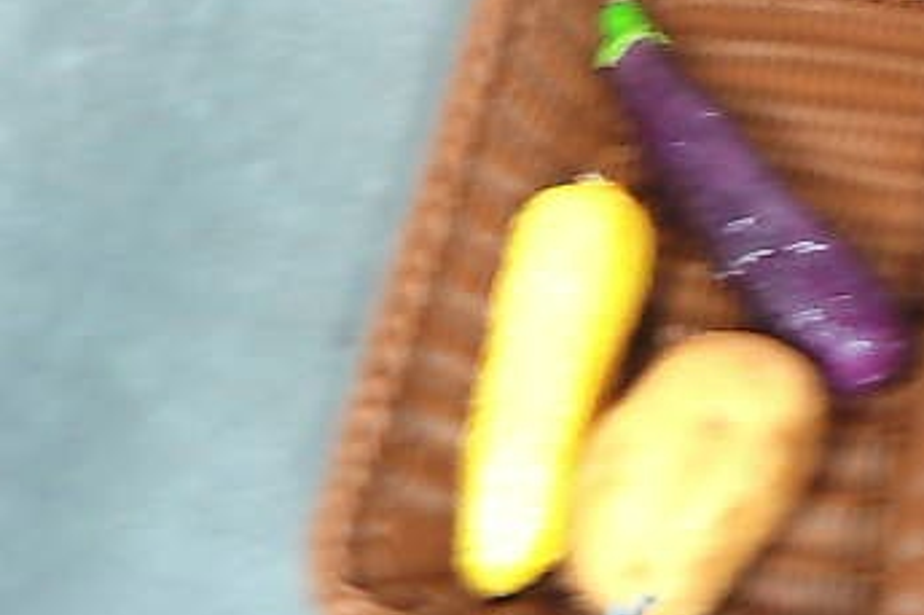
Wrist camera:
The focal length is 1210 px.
breadth of the purple eggplant at pixel (758, 210): 3.2 cm
the yellow corn cob est. width: 4.0 cm
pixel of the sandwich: not in the image
